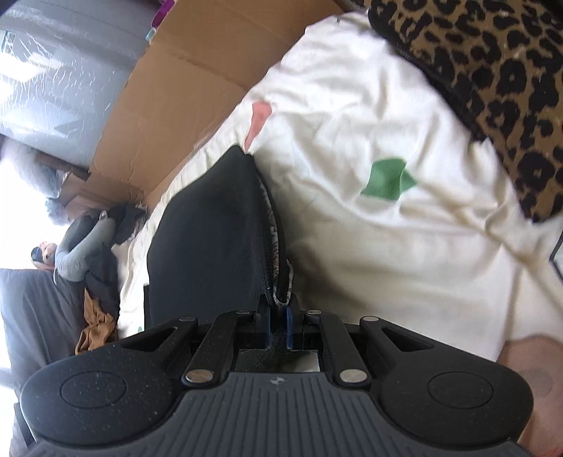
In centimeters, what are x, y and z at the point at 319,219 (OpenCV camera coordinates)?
(3.7, -1.6, 23.3)

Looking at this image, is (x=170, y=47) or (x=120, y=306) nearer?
(x=170, y=47)

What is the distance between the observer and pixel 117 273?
652mm

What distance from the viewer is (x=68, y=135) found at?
21.88 inches

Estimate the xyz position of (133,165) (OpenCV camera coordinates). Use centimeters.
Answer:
(-43.6, -21.7, 68.3)

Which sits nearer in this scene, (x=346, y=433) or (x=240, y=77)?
(x=346, y=433)

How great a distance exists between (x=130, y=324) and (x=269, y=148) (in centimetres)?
54.9

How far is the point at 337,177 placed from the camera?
23.0 centimetres

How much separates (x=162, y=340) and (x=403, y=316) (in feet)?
0.50

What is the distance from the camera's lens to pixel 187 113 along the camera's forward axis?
1.655 ft

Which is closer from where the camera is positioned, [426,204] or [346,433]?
[346,433]

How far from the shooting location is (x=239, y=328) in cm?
9.0

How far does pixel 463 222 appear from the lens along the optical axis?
134 mm

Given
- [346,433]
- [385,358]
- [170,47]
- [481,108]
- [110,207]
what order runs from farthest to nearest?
[110,207] > [170,47] > [481,108] > [385,358] > [346,433]

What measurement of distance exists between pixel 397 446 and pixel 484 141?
0.645 ft

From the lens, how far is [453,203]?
0.15 meters

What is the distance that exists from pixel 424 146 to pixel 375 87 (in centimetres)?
9.2

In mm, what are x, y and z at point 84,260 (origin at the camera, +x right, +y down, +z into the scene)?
(-612, 73, 662)

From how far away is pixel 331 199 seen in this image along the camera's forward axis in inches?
8.99

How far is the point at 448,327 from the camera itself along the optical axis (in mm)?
132

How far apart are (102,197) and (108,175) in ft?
0.43

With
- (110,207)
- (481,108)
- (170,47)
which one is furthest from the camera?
(110,207)

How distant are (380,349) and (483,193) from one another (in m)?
0.14
